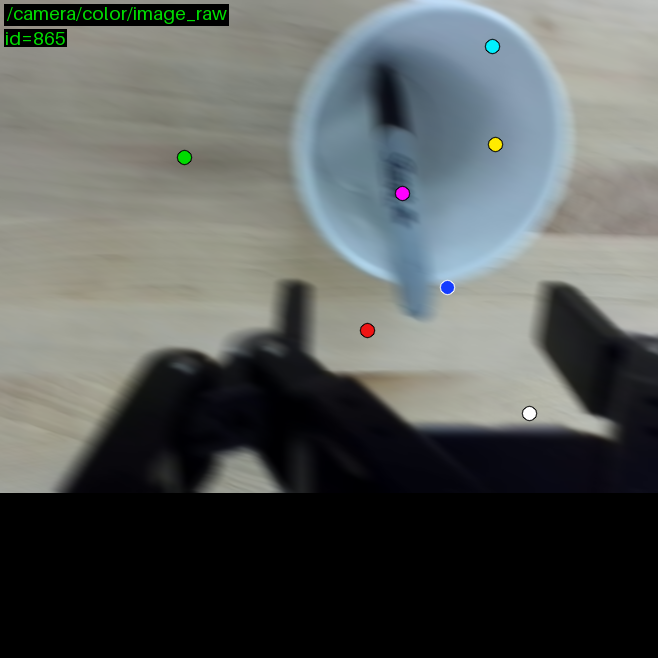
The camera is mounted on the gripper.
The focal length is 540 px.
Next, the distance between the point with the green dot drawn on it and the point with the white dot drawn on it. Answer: ~25.5 cm
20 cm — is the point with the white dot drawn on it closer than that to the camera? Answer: No
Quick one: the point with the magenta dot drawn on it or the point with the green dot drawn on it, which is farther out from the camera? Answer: The point with the green dot drawn on it
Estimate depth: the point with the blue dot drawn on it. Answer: ~30.4 cm
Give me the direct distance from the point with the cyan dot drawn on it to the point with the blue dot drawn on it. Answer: ~15.7 cm
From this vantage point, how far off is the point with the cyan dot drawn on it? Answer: ~17.6 cm
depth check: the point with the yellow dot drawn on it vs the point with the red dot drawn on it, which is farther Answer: The point with the red dot drawn on it
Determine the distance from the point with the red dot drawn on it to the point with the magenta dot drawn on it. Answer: ~13.3 cm
